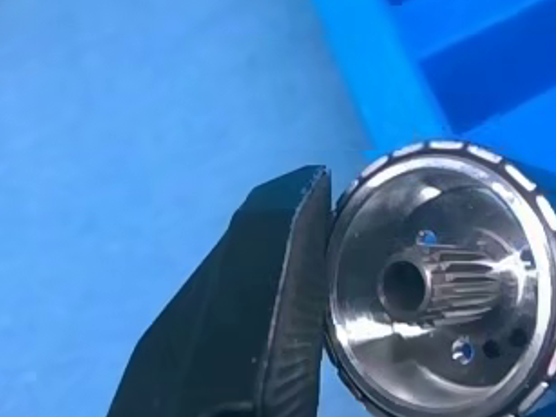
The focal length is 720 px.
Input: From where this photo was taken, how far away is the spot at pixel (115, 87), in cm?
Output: 27.0 cm
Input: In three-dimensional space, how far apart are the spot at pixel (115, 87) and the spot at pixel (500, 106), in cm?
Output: 15.2 cm
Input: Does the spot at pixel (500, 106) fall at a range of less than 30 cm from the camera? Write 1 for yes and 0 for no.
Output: 1
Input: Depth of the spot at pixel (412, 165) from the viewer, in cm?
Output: 9.8 cm
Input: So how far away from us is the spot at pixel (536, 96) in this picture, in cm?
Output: 17.2 cm
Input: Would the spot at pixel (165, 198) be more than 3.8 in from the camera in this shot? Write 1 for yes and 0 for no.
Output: 1
